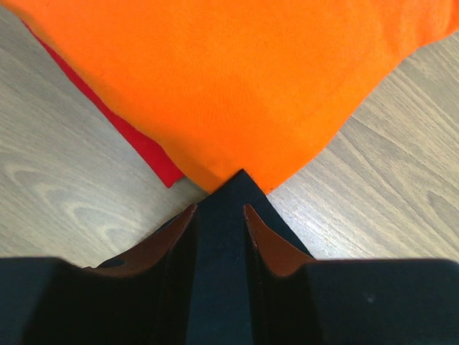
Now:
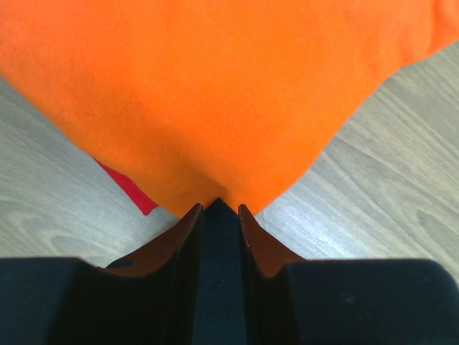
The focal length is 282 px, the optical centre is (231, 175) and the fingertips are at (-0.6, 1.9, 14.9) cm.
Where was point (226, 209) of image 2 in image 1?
[247, 182]
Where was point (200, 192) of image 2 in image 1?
[225, 162]
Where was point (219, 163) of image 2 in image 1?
[245, 133]
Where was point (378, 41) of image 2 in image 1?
[400, 18]
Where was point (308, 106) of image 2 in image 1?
[331, 81]
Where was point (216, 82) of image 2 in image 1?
[247, 52]
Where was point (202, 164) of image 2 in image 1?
[230, 132]
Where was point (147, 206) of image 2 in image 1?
[170, 178]
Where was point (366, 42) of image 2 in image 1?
[388, 19]
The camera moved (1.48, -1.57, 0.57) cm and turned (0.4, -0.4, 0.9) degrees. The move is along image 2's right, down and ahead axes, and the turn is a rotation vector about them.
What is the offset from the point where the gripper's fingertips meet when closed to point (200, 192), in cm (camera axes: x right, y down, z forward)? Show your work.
Same point in image 1: (225, 162)
Lens distortion: small
Without the rotation = (225, 162) rotated by (-0.4, 0.4, -0.9) degrees = (227, 164)
Parallax in y = 164 - 192 = -28 px
Pixels from centre = 164 - 175 = -11 px
Depth = (focal length * move down - pixels from centre * move ahead) / parallax = (282 * (-1.57) - (-11) * 0.57) / (-28) = (-442.74 - (-6.27)) / (-28) = -436.47 / (-28) = 15.6 cm
Right of the camera = (x - centre x) * depth / focal length = (200 - 231) * 15.6 / 282 = -1.7 cm
Down from the camera = (y - centre y) * depth / focal length = (192 - 175) * 15.6 / 282 = 0.9 cm
From the fingertips = (right, down, depth) - fingertips = (-1.7, 0.9, 15.6) - (-0.6, 1.9, 14.9) = (-1.1, -1.0, 0.7) cm
Would closing now pinch that exact spot? maybe
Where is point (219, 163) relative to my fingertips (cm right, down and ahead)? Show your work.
Same point in image 1: (245, 133)
Lens distortion: small
Without the rotation = (245, 133) rotated by (-0.4, 0.4, -0.9) degrees = (246, 135)
Parallax in y = 135 - 163 = -28 px
Pixels from centre = 135 - 175 = -40 px
Depth = (focal length * move down - pixels from centre * move ahead) / parallax = (282 * (-1.57) - (-40) * 0.57) / (-28) = (-442.74 - (-22.8)) / (-28) = -419.94 / (-28) = 15.0 cm
Right of the camera = (x - centre x) * depth / focal length = (219 - 231) * 15.0 / 282 = -0.6 cm
Down from the camera = (y - centre y) * depth / focal length = (163 - 175) * 15.0 / 282 = -0.6 cm
From the fingertips = (right, down, depth) - fingertips = (-0.6, -0.6, 15.0) - (-0.6, 1.9, 14.9) = (0.0, -2.5, 0.1) cm
Would closing now pinch that exact spot? no
